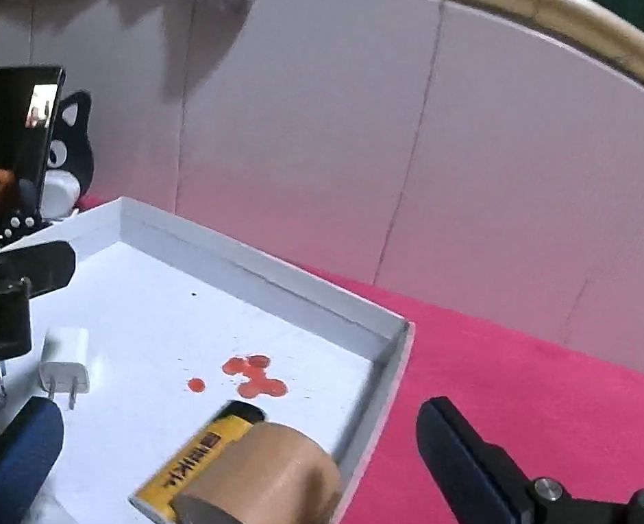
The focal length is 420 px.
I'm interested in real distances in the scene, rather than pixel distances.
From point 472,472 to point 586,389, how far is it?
1.026ft

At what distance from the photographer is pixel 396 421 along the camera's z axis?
245 mm

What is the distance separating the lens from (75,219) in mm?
277

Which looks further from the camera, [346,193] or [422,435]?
[346,193]

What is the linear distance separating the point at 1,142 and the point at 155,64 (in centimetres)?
15.3

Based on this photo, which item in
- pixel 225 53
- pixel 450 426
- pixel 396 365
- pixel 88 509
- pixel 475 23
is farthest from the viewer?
pixel 225 53

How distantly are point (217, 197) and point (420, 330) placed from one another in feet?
0.691

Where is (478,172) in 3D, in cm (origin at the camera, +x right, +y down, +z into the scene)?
(12.8, -7.1, 31.8)

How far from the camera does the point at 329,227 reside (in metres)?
0.363

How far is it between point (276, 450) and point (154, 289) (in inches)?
7.26

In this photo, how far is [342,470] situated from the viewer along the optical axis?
188 mm

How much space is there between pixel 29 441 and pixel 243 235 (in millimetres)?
313

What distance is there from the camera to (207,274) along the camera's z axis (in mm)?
313

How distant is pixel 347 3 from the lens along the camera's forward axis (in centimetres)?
27.9

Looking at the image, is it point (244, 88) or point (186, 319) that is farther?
point (244, 88)

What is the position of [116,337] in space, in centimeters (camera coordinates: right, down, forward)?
(-12.9, 4.8, 24.1)

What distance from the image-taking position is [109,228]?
12.46 inches

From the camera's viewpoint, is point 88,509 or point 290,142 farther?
point 290,142

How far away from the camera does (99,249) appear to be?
313 mm

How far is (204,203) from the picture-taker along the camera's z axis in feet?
1.226

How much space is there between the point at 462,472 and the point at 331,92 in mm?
290

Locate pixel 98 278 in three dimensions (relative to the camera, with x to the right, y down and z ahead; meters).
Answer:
(-0.167, 0.012, 0.285)

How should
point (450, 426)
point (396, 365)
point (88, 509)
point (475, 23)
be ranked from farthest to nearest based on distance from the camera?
point (475, 23) > point (396, 365) > point (88, 509) > point (450, 426)
